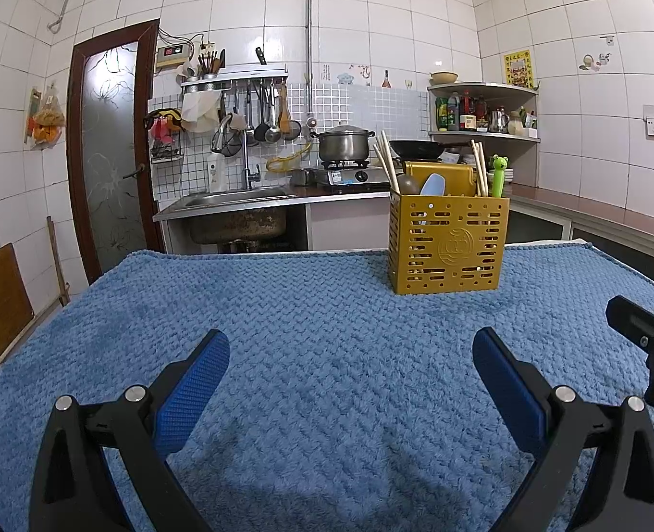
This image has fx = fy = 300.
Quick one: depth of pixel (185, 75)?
about 1216mm

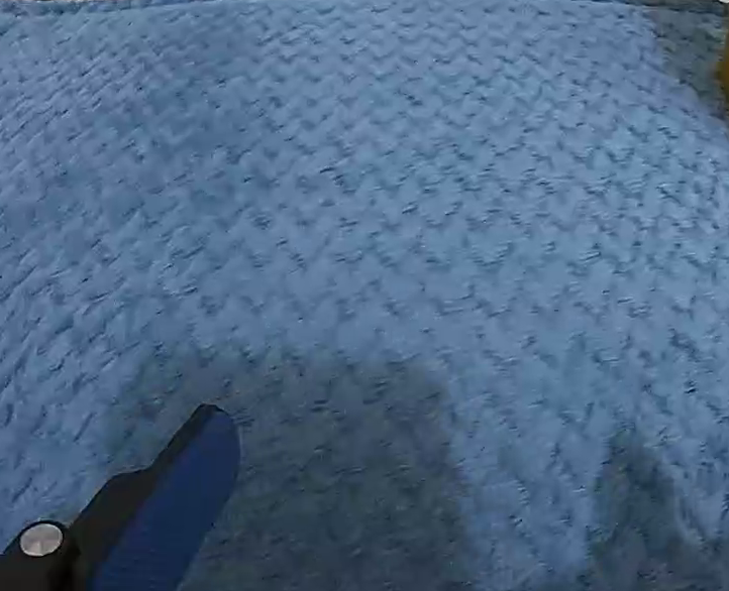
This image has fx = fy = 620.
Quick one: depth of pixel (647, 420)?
about 159mm

